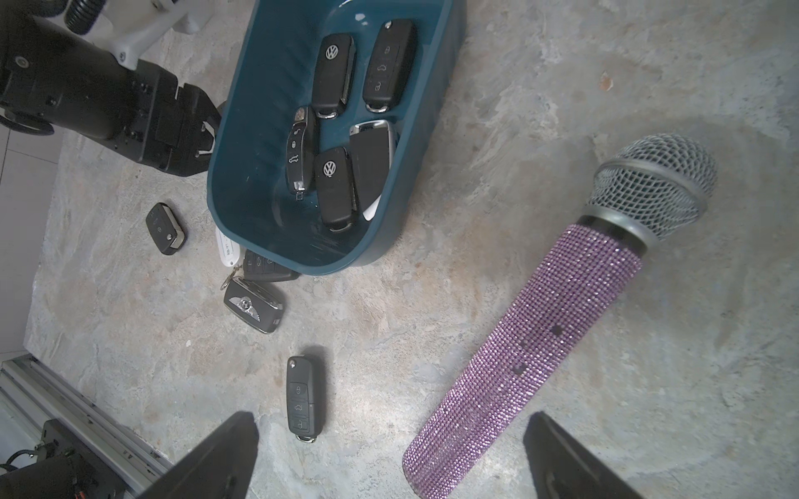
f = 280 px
Operator: How far laterally do the gripper fingers have to travel to be aligned with the purple sequinned microphone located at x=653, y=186 in mm? Number only. Count left as positive.
Robot: -128
Operator: Which way, up or down in its own camera frame, should the end effector shift to point directly at the purple sequinned microphone?
Robot: up
Operator: Which vertical way does the arm shift, in its camera's picture, to aim straight at the car key located at x=392, y=53?
Robot: up
